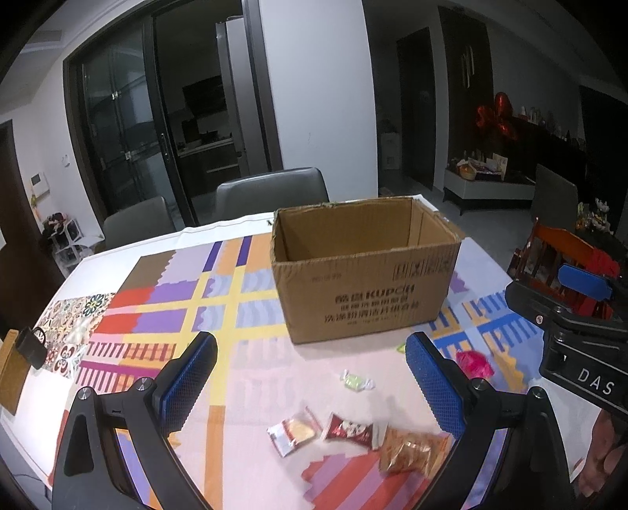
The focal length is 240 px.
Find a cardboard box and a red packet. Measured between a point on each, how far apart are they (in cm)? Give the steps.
Cardboard box: pixel (365, 283), depth ~ 27.5 cm
Red packet: pixel (351, 430), depth ~ 22.1 cm
Difference in the image plane ~ 16.4 cm
Depth difference = 27.5 - 22.1 = 5.4 cm
Distance = sqrt(difference in the image plane**2 + depth difference**2) = sqrt(16.4**2 + 5.4**2) = 17.3 cm
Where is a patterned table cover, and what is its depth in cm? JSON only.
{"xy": [235, 376], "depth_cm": 31.0}
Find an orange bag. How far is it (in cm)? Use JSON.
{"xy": [412, 451], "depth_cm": 17.6}
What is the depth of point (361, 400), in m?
0.27
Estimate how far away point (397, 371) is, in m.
0.29
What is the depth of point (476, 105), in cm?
163.2
